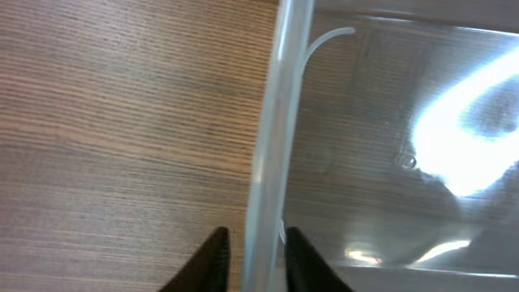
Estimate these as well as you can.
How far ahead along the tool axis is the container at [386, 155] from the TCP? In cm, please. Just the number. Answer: 7.5
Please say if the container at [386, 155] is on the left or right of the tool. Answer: right
